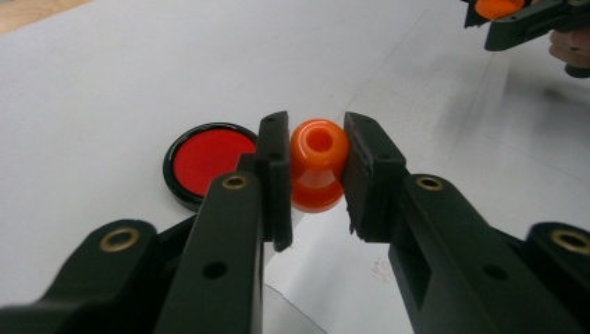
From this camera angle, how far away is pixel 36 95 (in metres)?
0.233

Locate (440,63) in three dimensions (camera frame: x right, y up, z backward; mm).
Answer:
(154, 108, -313)

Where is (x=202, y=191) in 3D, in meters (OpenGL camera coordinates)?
(-0.055, -0.015, -0.182)

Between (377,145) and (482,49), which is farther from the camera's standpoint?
(482,49)

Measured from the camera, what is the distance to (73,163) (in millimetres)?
199

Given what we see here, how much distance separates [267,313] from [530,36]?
23.8 cm

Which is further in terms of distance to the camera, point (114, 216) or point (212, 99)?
point (212, 99)

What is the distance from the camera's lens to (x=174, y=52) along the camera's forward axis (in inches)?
11.19

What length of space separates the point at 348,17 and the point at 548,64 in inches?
8.99

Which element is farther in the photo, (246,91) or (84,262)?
(246,91)

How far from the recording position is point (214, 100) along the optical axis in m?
0.248

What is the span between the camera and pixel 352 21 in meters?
0.350

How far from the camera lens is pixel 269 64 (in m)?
0.285

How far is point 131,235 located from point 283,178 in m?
0.035

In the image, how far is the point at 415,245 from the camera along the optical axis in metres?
0.072

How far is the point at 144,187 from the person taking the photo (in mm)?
194

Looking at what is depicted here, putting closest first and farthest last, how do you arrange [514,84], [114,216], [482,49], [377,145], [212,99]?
[377,145] < [114,216] < [212,99] < [514,84] < [482,49]

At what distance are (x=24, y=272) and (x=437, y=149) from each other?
0.906 ft

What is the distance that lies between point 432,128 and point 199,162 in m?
0.188

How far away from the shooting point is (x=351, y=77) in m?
0.285

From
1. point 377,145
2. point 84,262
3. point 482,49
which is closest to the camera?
point 84,262

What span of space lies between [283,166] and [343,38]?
0.965ft

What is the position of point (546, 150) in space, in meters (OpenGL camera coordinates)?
(0.211, 0.013, -0.249)
